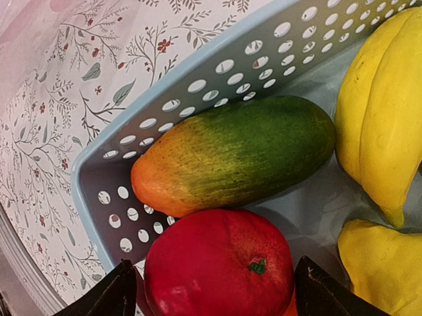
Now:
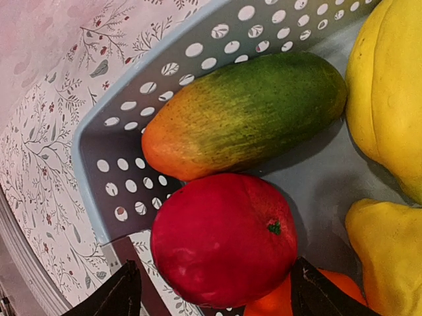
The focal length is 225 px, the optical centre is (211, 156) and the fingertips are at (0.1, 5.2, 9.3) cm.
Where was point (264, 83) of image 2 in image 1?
[258, 130]
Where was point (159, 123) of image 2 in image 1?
[150, 160]
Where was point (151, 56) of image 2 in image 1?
[152, 96]
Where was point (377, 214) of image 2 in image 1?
[369, 238]
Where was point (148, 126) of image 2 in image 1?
[138, 162]
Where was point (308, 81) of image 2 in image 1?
[301, 130]
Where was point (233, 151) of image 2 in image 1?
[222, 194]
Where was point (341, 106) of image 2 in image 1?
[330, 150]
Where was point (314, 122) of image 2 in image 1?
[303, 169]
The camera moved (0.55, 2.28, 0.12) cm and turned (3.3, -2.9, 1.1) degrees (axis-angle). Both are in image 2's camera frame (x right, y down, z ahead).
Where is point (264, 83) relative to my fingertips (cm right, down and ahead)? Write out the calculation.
Match in image 1: (258, 130)
Lens distortion: small
Corrected for the turn = (258, 130) rotated by (-3.3, 2.9, -1.1) degrees = (269, 142)
Parallax in y = 142 − 83 = 59 px
Pixels from centre = 142 − 156 = -14 px
Depth = (focal length × move down − pixels from centre × move ahead) / parallax = (225 × 2.28 − (-14) × 0.12) / 59 = (513 − (-1.68)) / 59 = 514.68 / 59 = 8.7 cm
Right of the camera ≈ 2.1 cm
Down from the camera ≈ -3.0 cm
Offset = (right, down, depth) − fingertips = (2.1, -3.0, 8.7) − (0.1, 5.2, 9.3) = (2.0, -8.2, -0.6) cm
Is that point where the fingertips would close? no
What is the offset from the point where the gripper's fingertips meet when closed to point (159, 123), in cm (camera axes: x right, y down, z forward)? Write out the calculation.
Match in image 1: (150, 160)
Lens distortion: small
Corrected for the turn = (150, 160) rotated by (-3.3, 2.9, -1.1) degrees = (162, 174)
Parallax in y = 174 − 123 = 51 px
Pixels from centre = 174 − 156 = 18 px
Depth = (focal length × move down − pixels from centre × move ahead) / parallax = (225 × 2.28 − 18 × 0.12) / 51 = (513 − 2.16) / 51 = 510.84 / 51 = 10.0 cm
Right of the camera = (x − centre x) × depth / focal length = (159 − 211) × 10.0 / 225 = -2.3 cm
Down from the camera = (y − centre y) × depth / focal length = (123 − 156) × 10.0 / 225 = -1.5 cm
Offset = (right, down, depth) − fingertips = (-2.3, -1.5, 10.0) − (0.1, 5.2, 9.3) = (-2.4, -6.7, 0.7) cm
Is that point where the fingertips would close? no
